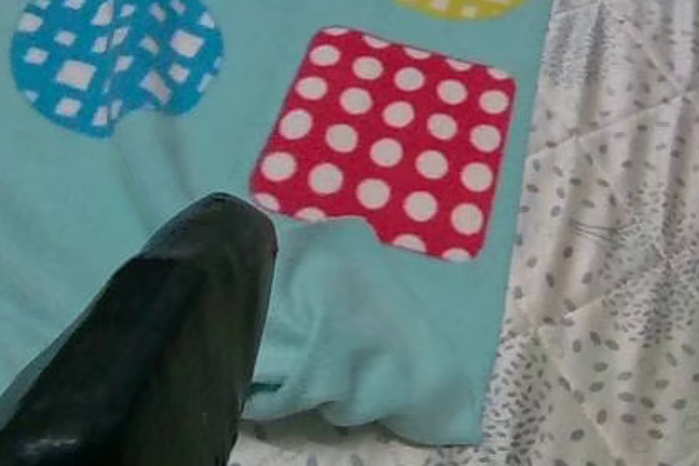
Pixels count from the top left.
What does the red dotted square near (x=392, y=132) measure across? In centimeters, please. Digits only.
13.9
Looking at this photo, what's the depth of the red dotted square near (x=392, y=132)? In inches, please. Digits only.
16.7
